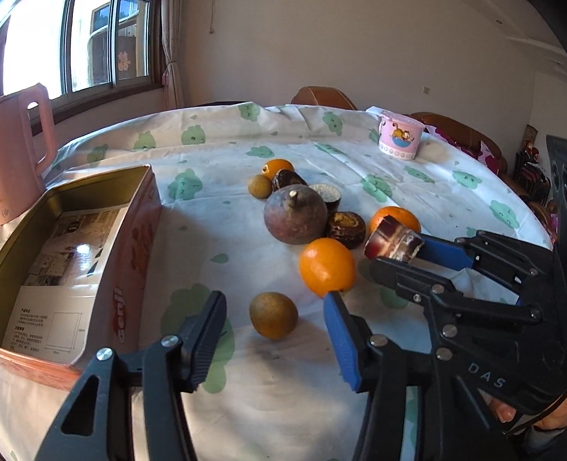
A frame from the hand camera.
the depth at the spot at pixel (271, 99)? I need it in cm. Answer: 220.8 cm
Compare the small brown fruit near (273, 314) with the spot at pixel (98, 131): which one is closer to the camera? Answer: the small brown fruit near (273, 314)
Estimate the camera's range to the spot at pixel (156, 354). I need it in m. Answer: 0.060 m
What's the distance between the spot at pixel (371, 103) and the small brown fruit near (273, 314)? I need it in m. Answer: 2.773 m
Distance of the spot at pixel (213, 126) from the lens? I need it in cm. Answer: 37.9 cm
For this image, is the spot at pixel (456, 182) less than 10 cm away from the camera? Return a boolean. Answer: false
